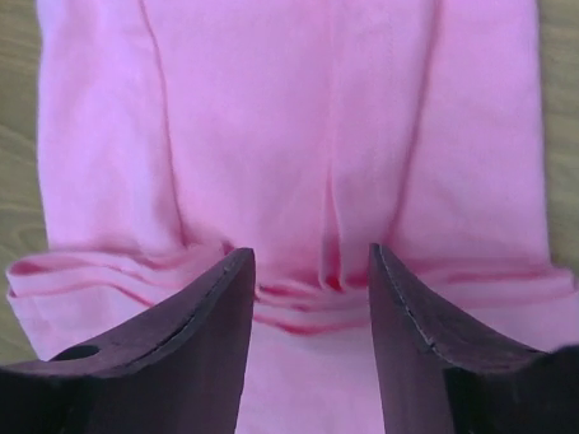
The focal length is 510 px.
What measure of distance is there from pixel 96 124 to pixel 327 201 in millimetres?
119

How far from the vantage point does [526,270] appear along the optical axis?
0.544ft

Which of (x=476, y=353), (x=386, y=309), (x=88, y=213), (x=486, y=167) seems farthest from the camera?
(x=88, y=213)

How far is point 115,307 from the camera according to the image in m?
0.237

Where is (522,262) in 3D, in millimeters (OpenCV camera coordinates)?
(79, 16, 166)

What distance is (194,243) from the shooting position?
222mm

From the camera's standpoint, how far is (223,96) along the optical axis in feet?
0.682

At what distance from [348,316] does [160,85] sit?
126 mm

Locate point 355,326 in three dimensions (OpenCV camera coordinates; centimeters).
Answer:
(2.6, 4.2, 19.5)

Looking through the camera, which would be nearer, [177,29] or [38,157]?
[177,29]

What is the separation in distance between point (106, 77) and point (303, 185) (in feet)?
0.358

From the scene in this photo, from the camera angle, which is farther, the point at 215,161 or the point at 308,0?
the point at 215,161

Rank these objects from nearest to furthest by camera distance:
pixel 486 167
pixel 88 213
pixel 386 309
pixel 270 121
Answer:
pixel 386 309 → pixel 486 167 → pixel 270 121 → pixel 88 213

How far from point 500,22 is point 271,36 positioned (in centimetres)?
8.6

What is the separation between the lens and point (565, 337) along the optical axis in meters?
0.161

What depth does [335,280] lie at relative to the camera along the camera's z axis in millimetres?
193

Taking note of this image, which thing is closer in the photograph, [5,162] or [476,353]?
[476,353]

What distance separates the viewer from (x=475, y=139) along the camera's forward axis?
0.168 metres

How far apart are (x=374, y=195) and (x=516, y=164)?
50 mm

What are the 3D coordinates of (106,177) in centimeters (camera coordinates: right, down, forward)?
(-8.4, -1.8, 23.8)

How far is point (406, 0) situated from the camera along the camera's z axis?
0.166 metres

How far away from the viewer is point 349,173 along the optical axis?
18.3 centimetres
